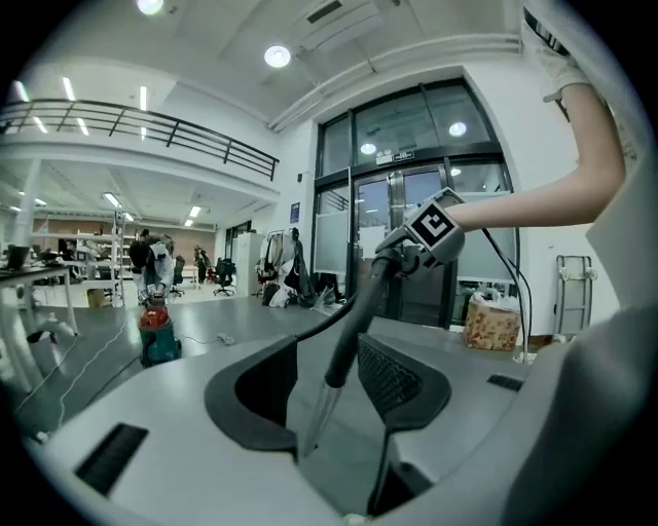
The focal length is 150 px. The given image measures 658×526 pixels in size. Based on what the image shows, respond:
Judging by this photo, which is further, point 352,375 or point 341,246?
point 341,246

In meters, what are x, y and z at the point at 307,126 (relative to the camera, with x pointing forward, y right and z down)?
(3.338, -0.487, -3.502)

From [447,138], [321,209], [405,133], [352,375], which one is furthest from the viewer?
[321,209]

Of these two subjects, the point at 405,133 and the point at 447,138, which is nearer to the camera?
the point at 447,138

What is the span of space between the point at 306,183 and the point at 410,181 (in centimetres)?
216.7

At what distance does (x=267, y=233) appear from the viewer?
162.57 inches

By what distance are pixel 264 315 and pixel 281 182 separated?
336.1 centimetres

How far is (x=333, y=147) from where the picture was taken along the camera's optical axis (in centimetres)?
334.6

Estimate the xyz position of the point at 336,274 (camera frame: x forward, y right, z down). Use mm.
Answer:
(3386, 221, 321)

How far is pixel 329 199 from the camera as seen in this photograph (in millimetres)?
3355

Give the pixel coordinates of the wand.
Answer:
(354, 318)

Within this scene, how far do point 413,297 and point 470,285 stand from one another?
36.03 inches

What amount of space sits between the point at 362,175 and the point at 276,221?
2.404 m

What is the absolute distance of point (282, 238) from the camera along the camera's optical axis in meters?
3.007

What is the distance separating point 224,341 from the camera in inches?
56.42

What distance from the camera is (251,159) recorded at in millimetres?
3406

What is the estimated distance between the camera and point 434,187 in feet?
6.653

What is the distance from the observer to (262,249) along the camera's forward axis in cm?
369.4
